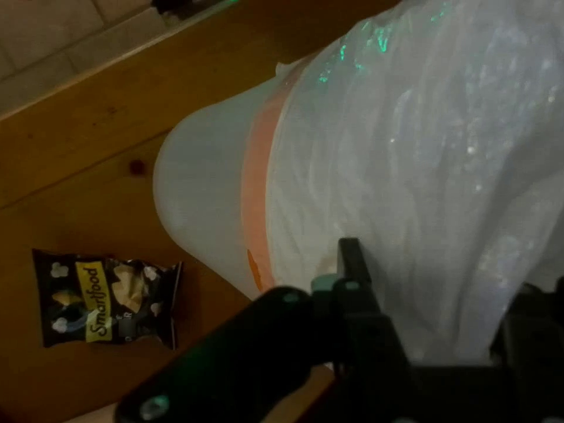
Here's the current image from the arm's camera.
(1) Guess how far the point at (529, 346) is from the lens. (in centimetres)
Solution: Close to 8.8 centimetres.
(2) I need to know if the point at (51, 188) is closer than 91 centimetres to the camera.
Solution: yes
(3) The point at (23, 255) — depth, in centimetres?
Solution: 53.6 centimetres.
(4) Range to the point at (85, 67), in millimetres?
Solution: Looks like 1309 millimetres.
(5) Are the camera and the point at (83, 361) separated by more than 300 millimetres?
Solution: yes
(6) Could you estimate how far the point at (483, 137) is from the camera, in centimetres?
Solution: I'd say 14.8 centimetres.
